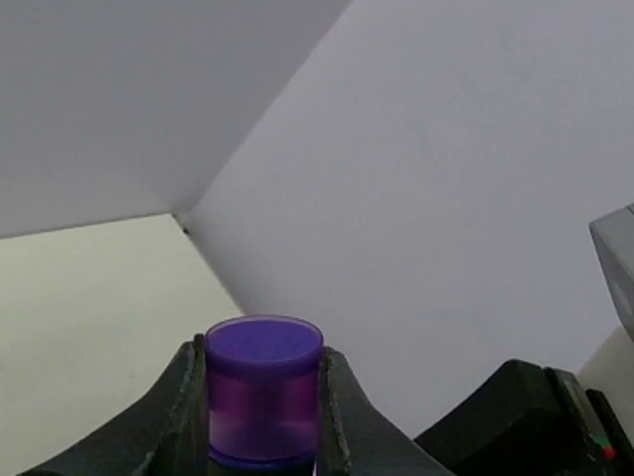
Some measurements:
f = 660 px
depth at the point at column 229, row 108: 32 inches
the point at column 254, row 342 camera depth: 6 inches
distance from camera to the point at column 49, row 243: 30 inches
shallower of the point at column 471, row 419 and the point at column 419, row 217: The point at column 471, row 419
